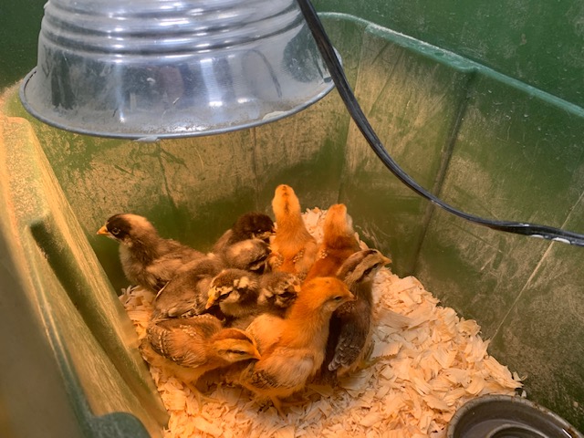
How far should the jaws open to grab the brown chick at (292, 341) (inches)?
=> Approximately 2.7 in.
What's the biggest dimension of the brown chick at (292, 341) (inches)?
=> Approximately 4.7 in.
Guess how far the brown chick at (292, 341) is from the lens. (Unit: inches)
=> Approximately 19.9 in.
